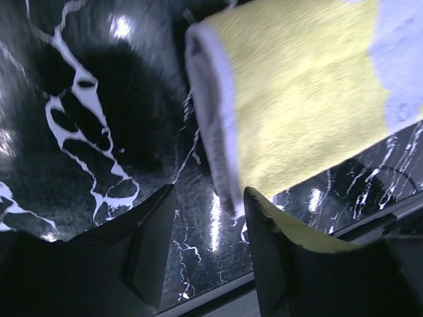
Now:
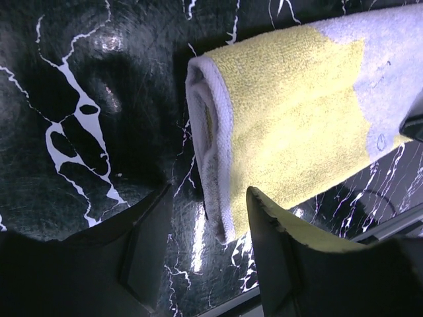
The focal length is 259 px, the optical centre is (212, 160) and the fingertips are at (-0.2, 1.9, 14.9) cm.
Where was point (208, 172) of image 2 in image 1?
[214, 146]
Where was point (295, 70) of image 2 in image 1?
[299, 33]
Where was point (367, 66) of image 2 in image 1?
[383, 26]
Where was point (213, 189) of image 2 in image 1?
[220, 164]
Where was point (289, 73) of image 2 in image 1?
[293, 37]
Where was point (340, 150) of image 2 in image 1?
[353, 120]
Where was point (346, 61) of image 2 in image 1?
[358, 22]
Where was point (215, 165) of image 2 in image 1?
[220, 139]
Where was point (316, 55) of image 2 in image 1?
[323, 16]
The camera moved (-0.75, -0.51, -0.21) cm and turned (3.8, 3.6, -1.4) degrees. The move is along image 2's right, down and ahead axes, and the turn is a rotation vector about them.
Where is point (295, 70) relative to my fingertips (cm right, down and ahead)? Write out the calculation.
Same point in image 1: (299, 33)
Lens distortion: small
Without the rotation = (299, 33) rotated by (-3.8, -3.6, 1.4) degrees = (282, 58)
Disparity in x = 282 - 295 = -13 px
Pixels from centre = 282 - 212 = 70 px
Depth = (focal length * move right - pixels from centre * move ahead) / disparity = (259 * (-0.75) - 70 * (-0.21)) / (-13) = (-194.25 - (-14.7)) / (-13) = -179.55 / (-13) = 13.8 cm
Right of the camera = (x - centre x) * depth / focal length = (295 - 212) * 13.8 / 259 = 4.4 cm
Down from the camera = (y - centre y) * depth / focal length = (70 - 160) * 13.8 / 259 = -4.8 cm
From the fingertips = (right, down, depth) - fingertips = (4.4, -4.8, 13.8) - (-0.2, 1.9, 14.9) = (4.6, -6.7, -1.1) cm
Between the fingers? no
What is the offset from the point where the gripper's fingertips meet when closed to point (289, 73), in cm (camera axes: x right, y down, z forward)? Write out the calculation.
Same point in image 1: (293, 37)
Lens distortion: small
Without the rotation = (293, 37) rotated by (-3.8, -3.6, 1.4) degrees = (276, 61)
Disparity in x = 276 - 289 = -13 px
Pixels from centre = 276 - 212 = 64 px
Depth = (focal length * move right - pixels from centre * move ahead) / disparity = (259 * (-0.75) - 64 * (-0.21)) / (-13) = (-194.25 - (-13.44)) / (-13) = -180.81 / (-13) = 13.9 cm
Right of the camera = (x - centre x) * depth / focal length = (289 - 212) * 13.9 / 259 = 4.1 cm
Down from the camera = (y - centre y) * depth / focal length = (73 - 160) * 13.9 / 259 = -4.7 cm
From the fingertips = (right, down, depth) - fingertips = (4.1, -4.7, 13.9) - (-0.2, 1.9, 14.9) = (4.3, -6.6, -1.0) cm
Between the fingers? no
